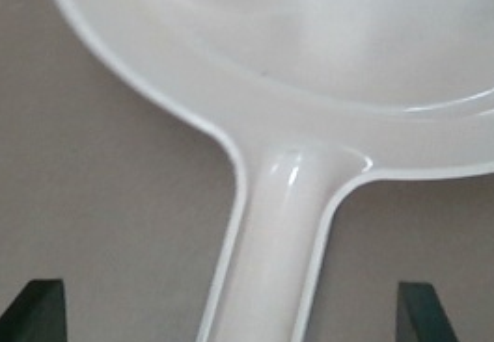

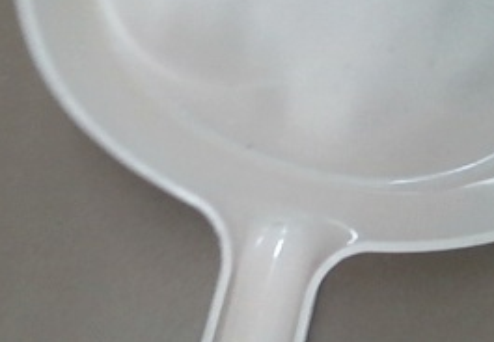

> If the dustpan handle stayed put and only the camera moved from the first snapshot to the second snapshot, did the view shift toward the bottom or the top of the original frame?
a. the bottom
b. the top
b.
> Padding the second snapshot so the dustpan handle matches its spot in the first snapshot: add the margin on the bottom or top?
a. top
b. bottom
b.
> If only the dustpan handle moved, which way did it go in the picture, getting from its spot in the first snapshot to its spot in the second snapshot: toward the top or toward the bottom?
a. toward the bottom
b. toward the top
a.
